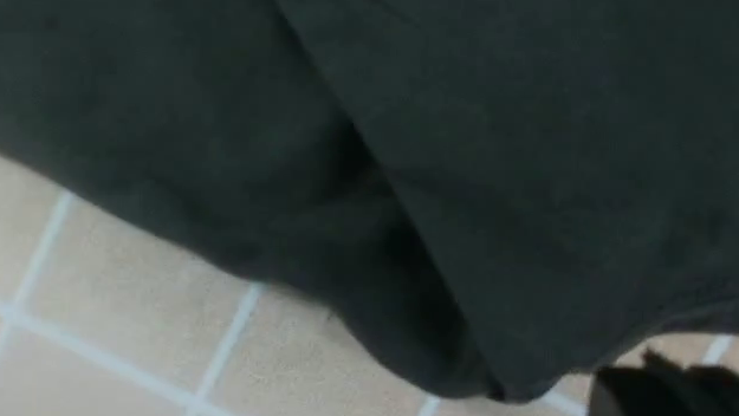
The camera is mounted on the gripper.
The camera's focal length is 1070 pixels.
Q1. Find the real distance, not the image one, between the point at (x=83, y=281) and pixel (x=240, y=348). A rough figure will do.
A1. It comes to 40 millimeters.

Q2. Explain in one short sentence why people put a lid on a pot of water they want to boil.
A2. A lid keeps heat in, so the water boils sooner.

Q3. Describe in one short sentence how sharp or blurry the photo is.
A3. The photo is rather soft and blurry, with little fine detail.

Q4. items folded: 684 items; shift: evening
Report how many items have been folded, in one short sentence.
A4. 684 items have been folded.

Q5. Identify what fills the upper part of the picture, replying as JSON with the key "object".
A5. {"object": "dark fabric"}

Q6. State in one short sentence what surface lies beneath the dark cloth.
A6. A beige tiled surface with pale grout lines lies beneath the dark cloth.

